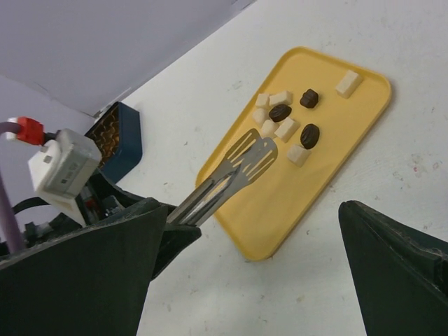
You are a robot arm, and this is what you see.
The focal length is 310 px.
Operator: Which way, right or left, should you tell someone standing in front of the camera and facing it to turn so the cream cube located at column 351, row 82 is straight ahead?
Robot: left
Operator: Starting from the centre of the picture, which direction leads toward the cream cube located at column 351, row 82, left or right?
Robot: right
